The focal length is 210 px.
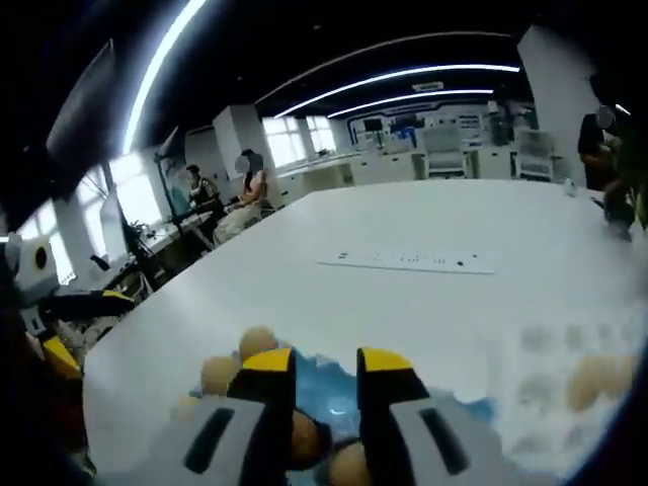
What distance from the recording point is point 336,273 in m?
0.340

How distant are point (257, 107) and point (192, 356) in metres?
5.455

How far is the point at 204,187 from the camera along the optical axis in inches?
86.16

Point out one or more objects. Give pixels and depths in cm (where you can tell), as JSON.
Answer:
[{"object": "egg", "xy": [587, 380]}, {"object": "power strip", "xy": [410, 261], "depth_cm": 31.3}, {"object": "blurred white tray", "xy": [547, 349]}, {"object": "blue tray", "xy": [334, 390], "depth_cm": 14.5}]

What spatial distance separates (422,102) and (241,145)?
5.689m

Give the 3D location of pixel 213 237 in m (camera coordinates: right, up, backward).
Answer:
(-1.175, 0.138, -1.975)

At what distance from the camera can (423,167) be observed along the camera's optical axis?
216.9cm

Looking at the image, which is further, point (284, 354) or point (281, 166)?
point (281, 166)

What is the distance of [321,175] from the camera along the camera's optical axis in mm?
3246

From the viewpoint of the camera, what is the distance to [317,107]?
5514 mm

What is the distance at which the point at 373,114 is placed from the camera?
591.5cm

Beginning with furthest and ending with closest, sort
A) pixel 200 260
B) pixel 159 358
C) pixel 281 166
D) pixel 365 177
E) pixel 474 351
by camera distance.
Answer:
pixel 281 166
pixel 365 177
pixel 200 260
pixel 159 358
pixel 474 351

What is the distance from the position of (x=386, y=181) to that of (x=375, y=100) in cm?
479.7

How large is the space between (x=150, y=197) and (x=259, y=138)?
2637 mm

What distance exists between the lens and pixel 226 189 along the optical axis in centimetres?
443.7

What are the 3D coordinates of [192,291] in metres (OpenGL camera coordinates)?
(-0.310, -0.093, -0.416)

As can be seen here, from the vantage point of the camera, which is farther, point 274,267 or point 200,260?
point 200,260

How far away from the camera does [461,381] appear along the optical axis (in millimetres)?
130
